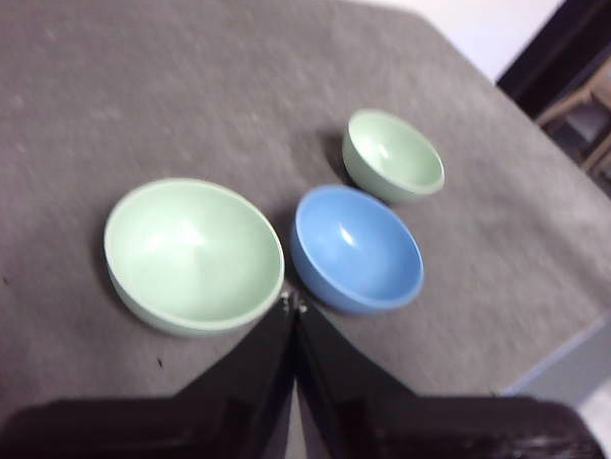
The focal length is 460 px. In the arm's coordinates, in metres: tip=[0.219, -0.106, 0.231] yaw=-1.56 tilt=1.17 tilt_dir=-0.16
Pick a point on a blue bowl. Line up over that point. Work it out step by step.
Blue bowl: pixel (357, 249)
Going straight down, the gripper lands: below the image
Offset right in the image: about 0.163 m
Offset up in the image: about 0.247 m
Image right, in the arm's axes = (cos(yaw), sin(yaw)) = (cos(-1.56), sin(-1.56)) = (0.011, -1.000)
Image up, in the arm's axes = (-sin(yaw), cos(yaw)) = (1.000, 0.011)
Move = offset right * image right + offset up * image up = 0.163 * (0.011, -1.000) + 0.247 * (1.000, 0.011) = (0.249, -0.160) m
Goal = tip + move = (0.219, -0.106) + (0.249, -0.160) = (0.468, -0.266) m
Distance to move = sqrt(0.249^2 + (-0.160)^2) = 0.296 m
Already lined up (within 0.02 m)? 0.296 >= 0.02, so no
